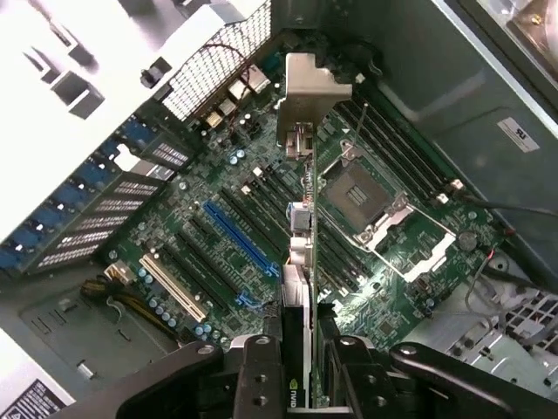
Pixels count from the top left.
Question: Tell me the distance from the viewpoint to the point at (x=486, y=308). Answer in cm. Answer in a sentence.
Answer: The depth of the point at (x=486, y=308) is 36.9 centimeters.

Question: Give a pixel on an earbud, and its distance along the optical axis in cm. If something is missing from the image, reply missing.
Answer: missing

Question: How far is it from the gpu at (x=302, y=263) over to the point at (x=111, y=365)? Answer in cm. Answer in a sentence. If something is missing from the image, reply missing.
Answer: Measured in 3D, the distance from the gpu at (x=302, y=263) to the point at (x=111, y=365) is 19.2 centimeters.

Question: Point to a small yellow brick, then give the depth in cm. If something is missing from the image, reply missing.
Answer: missing

